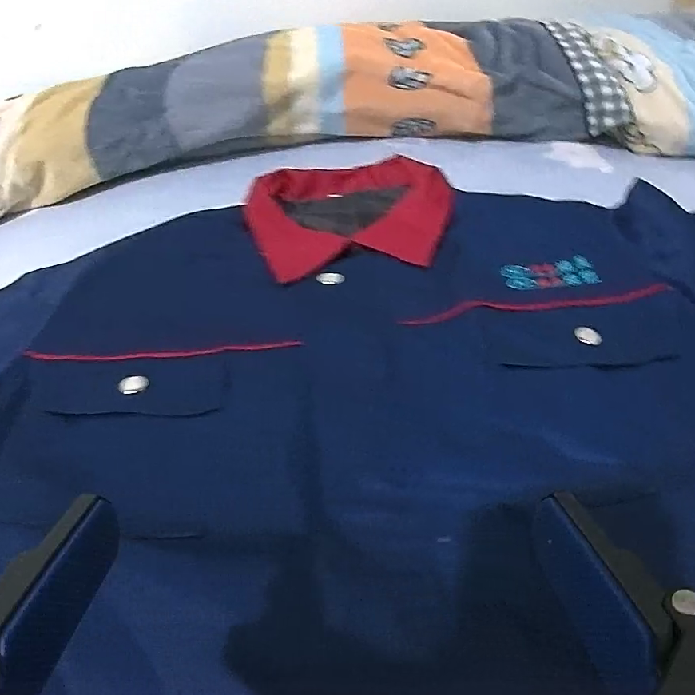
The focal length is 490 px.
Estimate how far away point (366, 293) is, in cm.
31.5
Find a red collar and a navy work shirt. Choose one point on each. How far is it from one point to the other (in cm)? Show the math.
Red collar: at (409, 234), depth: about 35.1 cm
Navy work shirt: at (324, 396), depth: about 25.6 cm
Gap in the image plane: about 12.7 cm
Depth gap = 35.1 - 25.6 = 9.5 cm
Total distance = sqrt(gap in the image plane^2 + depth gap^2) = sqrt(12.7^2 + 9.5^2) = 15.9 cm
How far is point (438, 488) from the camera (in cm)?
20.9
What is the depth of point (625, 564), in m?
0.072
